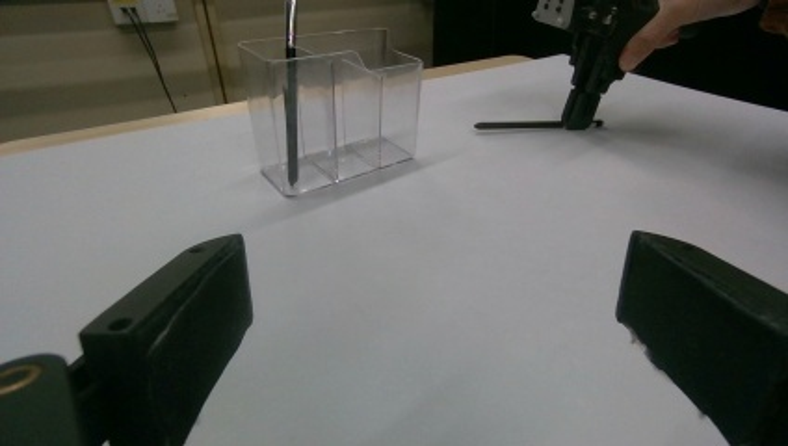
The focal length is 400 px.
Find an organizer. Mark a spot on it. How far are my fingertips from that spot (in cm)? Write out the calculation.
Where the fingertips would meet: at (429, 249), depth ≈ 11.4 cm
Organizer: at (331, 97), depth ≈ 27.9 cm
Ahead = object depth - fingertip depth = 27.9 - 11.4 = 16.5 cm
Right of the fingertips ≈ -5.3 cm
Down from the fingertips ≈ -9.4 cm
Straight-line distance = sqrt(ahead^2 + right^2 + down^2) = sqrt(16.5^2 + (-5.3)^2 + (-9.4)^2) = 19.7 cm
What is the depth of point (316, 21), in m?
1.52
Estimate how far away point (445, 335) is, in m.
0.21
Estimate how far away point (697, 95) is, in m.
0.54
